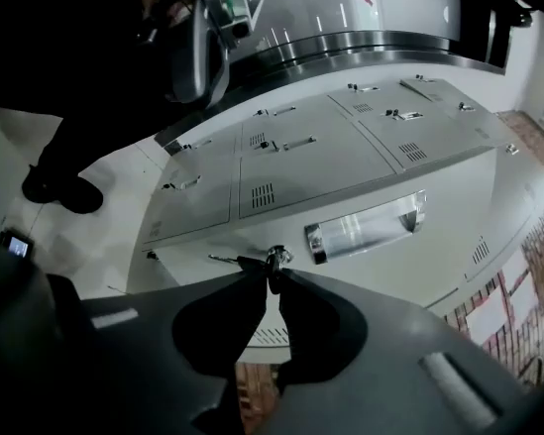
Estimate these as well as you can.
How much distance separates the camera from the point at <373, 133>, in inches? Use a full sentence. The range from the camera to the point at <373, 133> is 15 in.
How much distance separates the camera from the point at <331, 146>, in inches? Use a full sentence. The range from the camera to the point at <331, 146> is 16 in.
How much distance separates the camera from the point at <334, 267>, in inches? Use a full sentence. The range from the camera to the point at <334, 267> is 11 in.
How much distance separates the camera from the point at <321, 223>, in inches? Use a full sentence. The range from the camera to the point at <321, 223> is 12 in.
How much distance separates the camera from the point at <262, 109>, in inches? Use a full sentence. The range from the camera to the point at <262, 109> is 24 in.
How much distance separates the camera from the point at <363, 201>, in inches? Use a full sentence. The range from the camera to the point at <363, 201> is 12 in.
